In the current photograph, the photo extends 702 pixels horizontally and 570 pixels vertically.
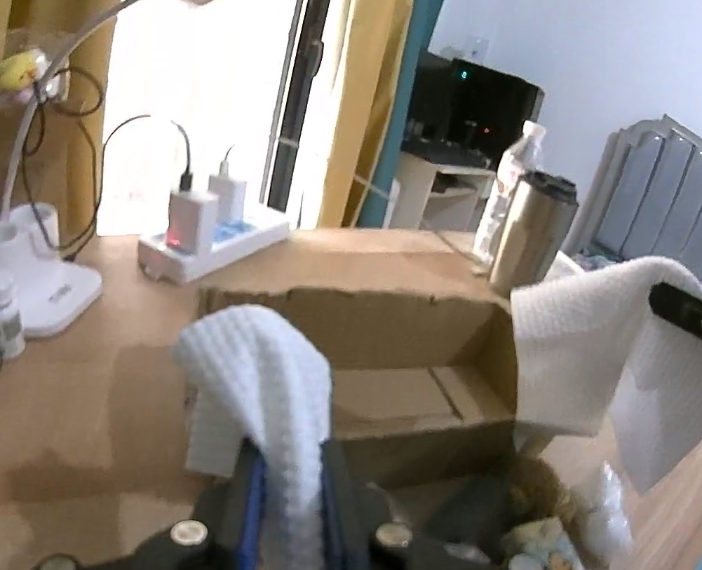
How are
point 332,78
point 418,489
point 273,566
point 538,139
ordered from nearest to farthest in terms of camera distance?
point 273,566
point 418,489
point 538,139
point 332,78

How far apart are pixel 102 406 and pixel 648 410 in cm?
35.0

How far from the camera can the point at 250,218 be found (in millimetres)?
501

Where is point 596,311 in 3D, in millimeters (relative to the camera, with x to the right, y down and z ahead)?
(134, 10, 206)

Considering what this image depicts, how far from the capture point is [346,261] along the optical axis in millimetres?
524

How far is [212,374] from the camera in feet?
0.378

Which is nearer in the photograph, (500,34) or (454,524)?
(454,524)

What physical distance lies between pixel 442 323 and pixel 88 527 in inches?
11.75

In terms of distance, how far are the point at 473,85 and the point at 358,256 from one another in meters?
1.687

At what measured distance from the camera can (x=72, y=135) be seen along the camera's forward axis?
345 millimetres

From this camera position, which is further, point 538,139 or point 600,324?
point 538,139

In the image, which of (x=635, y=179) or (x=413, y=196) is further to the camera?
(x=635, y=179)

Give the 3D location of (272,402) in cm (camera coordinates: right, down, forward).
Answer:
(-2.1, 3.1, 11.1)

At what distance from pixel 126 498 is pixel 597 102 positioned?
2425 millimetres

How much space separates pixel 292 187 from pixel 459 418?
1.243 meters

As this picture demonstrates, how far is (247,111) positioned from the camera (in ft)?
4.597

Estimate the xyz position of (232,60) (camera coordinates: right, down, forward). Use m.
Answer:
(-0.403, -0.853, 1.408)

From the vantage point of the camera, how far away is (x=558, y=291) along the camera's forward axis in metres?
0.220

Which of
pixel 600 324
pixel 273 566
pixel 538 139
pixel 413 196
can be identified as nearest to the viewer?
pixel 273 566

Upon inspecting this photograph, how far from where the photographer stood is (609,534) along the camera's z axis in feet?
0.711

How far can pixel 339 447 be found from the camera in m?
0.108

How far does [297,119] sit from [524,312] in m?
1.233

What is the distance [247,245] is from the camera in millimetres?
465
